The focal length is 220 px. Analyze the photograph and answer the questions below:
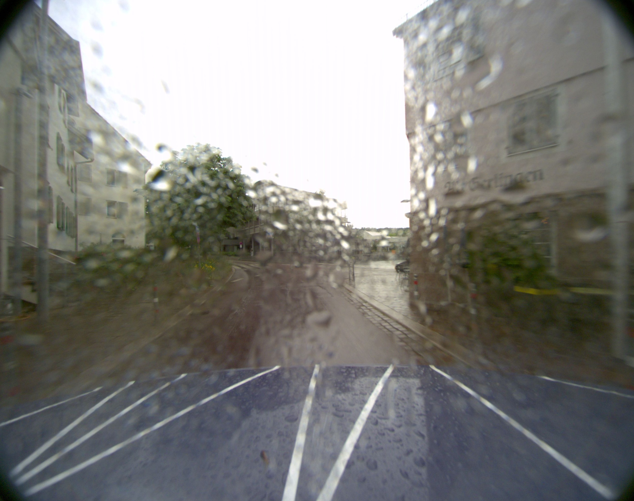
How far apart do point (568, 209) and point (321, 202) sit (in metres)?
47.0

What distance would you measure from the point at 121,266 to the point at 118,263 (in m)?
0.14

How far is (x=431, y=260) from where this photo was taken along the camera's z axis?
6.29 m

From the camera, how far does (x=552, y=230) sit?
4.95 metres

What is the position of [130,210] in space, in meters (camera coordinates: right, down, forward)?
(-18.76, -4.26, 22.30)

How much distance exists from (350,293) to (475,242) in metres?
4.56

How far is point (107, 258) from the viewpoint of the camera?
8345 millimetres

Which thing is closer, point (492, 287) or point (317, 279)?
point (492, 287)

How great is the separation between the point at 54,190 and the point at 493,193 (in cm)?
1537

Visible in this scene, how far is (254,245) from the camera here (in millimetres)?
50655

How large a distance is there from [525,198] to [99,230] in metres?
29.5

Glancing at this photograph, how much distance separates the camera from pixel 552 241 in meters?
4.87

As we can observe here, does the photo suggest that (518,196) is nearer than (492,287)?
No

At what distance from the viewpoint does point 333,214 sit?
5423 centimetres

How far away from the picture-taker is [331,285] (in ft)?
38.9

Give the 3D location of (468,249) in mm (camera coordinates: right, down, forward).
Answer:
(3676, -85, 5465)

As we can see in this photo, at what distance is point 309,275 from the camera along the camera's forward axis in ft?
55.5

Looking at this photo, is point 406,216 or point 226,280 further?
point 226,280

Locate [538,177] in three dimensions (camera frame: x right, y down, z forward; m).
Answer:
(4.90, -1.68, 4.95)

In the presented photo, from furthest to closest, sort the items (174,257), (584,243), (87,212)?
(174,257) > (87,212) > (584,243)

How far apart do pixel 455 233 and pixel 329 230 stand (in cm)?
4631

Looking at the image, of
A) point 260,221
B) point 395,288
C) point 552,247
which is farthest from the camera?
point 260,221

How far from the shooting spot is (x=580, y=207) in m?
4.54
